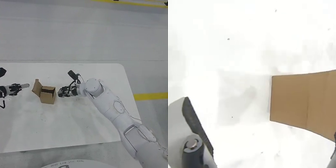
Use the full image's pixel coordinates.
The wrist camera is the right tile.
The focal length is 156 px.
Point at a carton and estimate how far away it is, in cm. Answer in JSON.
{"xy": [318, 99], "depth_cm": 20.6}
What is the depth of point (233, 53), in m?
0.219
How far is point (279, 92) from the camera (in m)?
0.259
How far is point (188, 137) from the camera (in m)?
0.081
